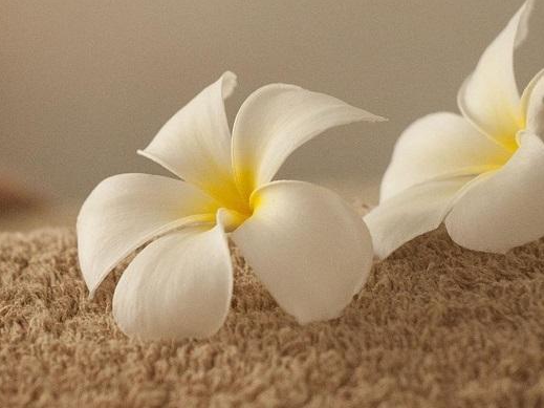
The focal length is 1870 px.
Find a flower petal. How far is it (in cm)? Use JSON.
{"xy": [283, 129], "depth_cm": 39.1}
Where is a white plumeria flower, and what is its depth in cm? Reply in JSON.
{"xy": [221, 208], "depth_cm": 39.9}
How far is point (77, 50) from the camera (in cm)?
157.9
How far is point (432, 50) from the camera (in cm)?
141.6
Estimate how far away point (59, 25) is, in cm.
158.1
